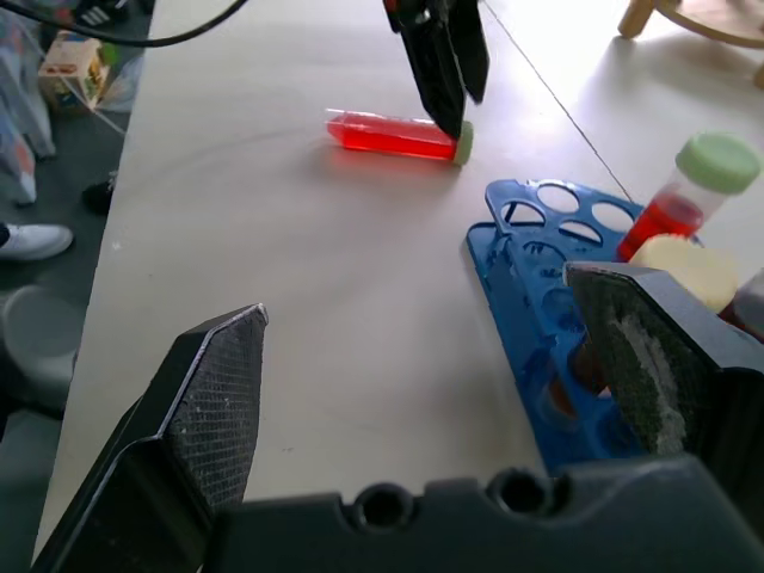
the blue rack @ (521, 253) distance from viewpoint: 27.0 centimeters
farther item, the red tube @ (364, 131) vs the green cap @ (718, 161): the red tube
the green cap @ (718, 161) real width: 3.3 centimeters
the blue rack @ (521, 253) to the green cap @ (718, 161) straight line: 10.1 centimeters
